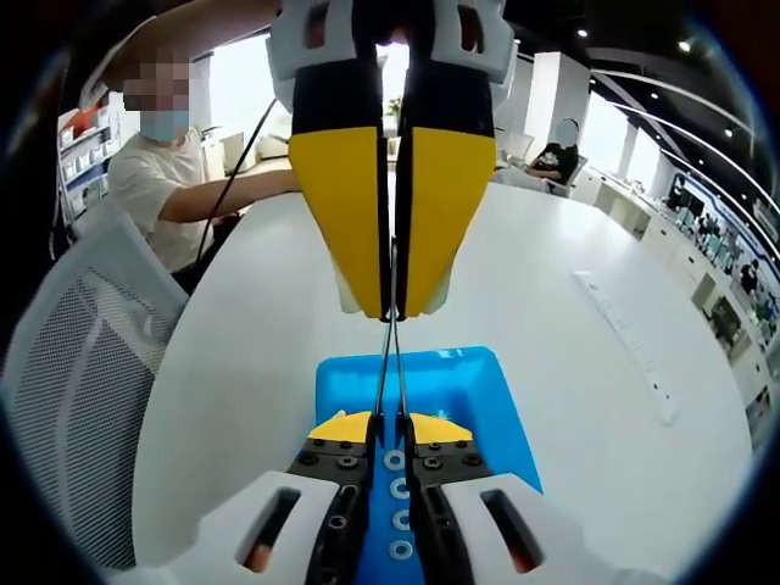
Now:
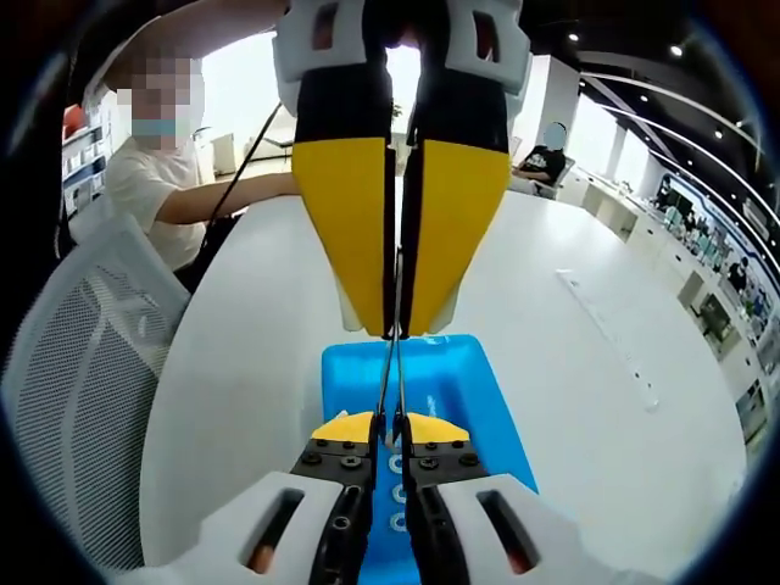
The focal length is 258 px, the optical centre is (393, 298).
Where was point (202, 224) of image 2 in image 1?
[206, 223]
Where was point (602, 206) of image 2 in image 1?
[615, 206]
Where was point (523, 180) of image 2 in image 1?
[535, 179]
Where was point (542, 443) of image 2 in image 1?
[556, 460]
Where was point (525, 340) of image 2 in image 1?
[541, 348]
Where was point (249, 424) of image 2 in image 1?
[242, 435]
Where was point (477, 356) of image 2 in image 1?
[490, 369]
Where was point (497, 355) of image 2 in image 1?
[511, 364]
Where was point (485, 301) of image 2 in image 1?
[499, 305]
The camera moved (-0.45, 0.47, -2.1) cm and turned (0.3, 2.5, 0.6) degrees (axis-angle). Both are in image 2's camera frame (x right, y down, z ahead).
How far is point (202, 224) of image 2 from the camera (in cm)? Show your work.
In image 1: (206, 223)
Lens distortion: too large to triangulate
Estimated depth ≈ 68.1 cm
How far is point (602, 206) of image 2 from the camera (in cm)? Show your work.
In image 1: (615, 206)
Lens distortion: too large to triangulate
Estimated depth ≈ 206.6 cm
